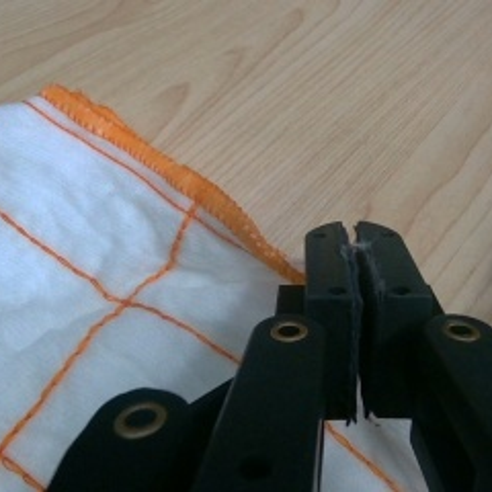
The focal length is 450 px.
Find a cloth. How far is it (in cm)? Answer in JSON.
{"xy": [78, 273], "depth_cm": 12.5}
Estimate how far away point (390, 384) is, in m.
0.081
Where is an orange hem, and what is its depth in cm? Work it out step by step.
Location: (91, 115)
Endpoints: (54, 86), (283, 256)
Apparent span = sqrt((283 - 54)^2 + (256 - 86)^2) = 285 px
Physical span ≈ 9.5 cm
Distance = focal length * physical span / apparent span = 450 * 9.5 / 285 = 15.0 cm
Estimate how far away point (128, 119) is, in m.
0.173
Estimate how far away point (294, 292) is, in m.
0.092
